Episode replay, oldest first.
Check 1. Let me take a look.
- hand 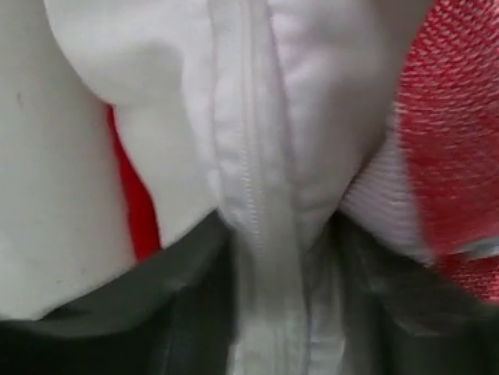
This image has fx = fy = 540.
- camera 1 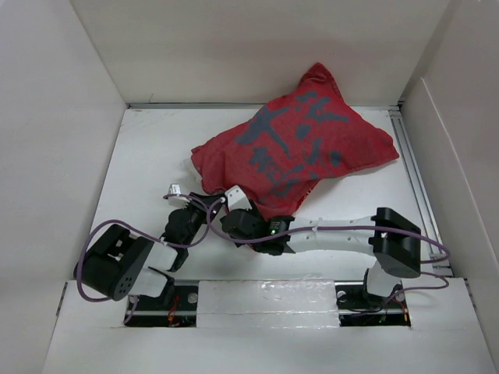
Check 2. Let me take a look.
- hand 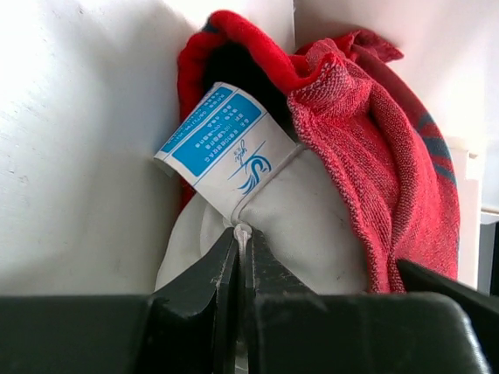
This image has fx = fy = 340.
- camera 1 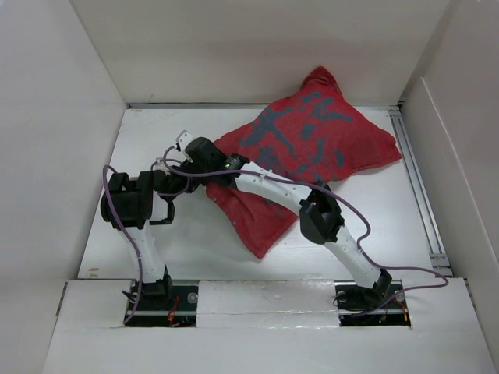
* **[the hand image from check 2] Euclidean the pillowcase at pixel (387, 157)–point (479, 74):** 59.3 centimeters.
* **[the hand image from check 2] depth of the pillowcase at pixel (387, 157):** 15.2 centimeters.
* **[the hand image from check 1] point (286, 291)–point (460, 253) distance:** 3.7 centimeters.
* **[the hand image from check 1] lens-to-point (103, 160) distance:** 19.6 centimeters.
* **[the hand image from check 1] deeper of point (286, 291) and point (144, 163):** Point (144, 163).
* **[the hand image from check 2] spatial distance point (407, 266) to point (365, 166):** 4.9 centimeters.
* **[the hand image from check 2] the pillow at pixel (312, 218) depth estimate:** 13.8 centimeters.
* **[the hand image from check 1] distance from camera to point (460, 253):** 10.6 centimeters.
